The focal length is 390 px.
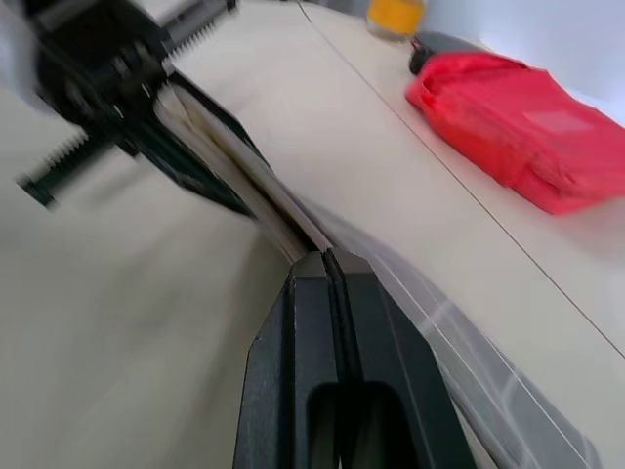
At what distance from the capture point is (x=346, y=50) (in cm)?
51.2

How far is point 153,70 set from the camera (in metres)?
0.14

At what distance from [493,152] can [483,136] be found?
1.7cm

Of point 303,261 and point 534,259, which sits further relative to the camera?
point 534,259

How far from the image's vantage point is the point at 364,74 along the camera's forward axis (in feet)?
1.53

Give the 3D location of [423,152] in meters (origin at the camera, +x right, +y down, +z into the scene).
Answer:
(0.110, -0.077, 0.364)

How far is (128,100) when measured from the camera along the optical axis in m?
0.14

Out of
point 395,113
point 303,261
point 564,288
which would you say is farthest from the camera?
point 395,113

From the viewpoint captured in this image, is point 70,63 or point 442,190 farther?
point 442,190

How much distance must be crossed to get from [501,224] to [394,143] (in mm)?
122

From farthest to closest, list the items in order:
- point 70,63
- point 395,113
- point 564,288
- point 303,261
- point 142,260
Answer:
point 395,113 > point 564,288 > point 142,260 > point 70,63 > point 303,261

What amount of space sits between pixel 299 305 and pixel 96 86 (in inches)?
4.34

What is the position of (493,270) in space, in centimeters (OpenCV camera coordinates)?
(12.8, 2.5, 26.3)

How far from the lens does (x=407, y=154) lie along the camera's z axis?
1.165 feet

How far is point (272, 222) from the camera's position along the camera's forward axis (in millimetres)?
109

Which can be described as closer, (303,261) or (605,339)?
(303,261)

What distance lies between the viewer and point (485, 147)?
1.139 ft

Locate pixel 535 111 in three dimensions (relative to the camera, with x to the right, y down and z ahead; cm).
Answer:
(23.4, -12.6, 39.1)

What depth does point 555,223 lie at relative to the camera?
329 millimetres

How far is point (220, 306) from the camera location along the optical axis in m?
0.18

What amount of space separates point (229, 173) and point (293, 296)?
0.07 m

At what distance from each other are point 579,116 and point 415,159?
0.22 metres

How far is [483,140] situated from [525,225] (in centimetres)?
8.6
